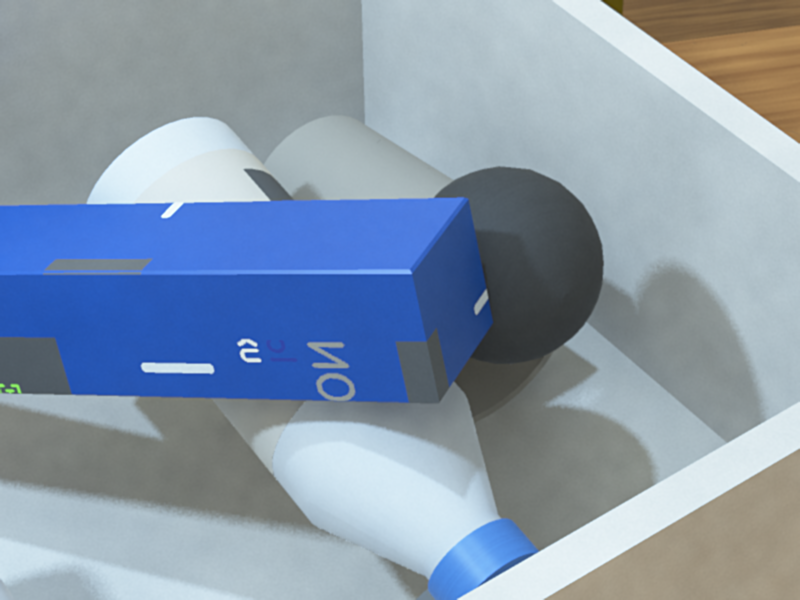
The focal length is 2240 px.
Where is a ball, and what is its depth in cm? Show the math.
Position in the image: (531, 260)
Edge pixels: (506, 167), (548, 353)
Span in the image = sqrt((548 - 506)^2 + (353 - 167)^2) = 191 px
Real span ≈ 5.4 cm
Distance = focal length * real span / span in the image = 2240 * 5.4 / 191 = 63.3 cm
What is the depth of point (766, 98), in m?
0.850
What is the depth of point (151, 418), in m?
0.724
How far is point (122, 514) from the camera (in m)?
0.693
